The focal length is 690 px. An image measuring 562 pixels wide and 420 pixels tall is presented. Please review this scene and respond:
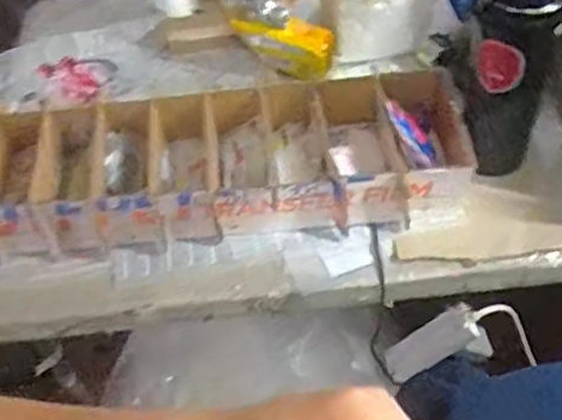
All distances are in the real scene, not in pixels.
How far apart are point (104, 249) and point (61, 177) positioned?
0.456 ft

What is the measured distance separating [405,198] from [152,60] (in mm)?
469

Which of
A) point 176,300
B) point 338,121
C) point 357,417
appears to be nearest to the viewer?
point 357,417

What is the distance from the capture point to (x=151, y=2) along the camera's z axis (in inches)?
41.86

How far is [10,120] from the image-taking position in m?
0.832

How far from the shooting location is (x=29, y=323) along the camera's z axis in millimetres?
728

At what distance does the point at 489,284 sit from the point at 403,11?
0.376 m

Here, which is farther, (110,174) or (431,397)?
(110,174)

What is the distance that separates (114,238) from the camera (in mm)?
775

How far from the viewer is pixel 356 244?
30.04 inches

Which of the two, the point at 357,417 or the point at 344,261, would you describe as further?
the point at 344,261

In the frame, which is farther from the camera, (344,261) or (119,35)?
(119,35)

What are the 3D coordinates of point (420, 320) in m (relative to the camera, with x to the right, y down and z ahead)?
(0.163, 0.130, 0.822)

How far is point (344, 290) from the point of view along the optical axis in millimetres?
739

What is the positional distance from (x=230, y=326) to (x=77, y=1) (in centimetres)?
64.9

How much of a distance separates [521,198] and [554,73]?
158 mm

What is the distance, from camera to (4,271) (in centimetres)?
78.3

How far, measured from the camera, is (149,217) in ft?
2.462

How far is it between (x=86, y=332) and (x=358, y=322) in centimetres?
29.8

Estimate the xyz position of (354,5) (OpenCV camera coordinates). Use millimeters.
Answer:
(89, -251, 848)

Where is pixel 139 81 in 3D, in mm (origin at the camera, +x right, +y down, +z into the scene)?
(-207, -188, 1004)

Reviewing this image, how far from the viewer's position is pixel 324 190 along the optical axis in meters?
0.740

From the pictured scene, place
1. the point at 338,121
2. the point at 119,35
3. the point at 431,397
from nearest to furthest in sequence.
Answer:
1. the point at 431,397
2. the point at 338,121
3. the point at 119,35
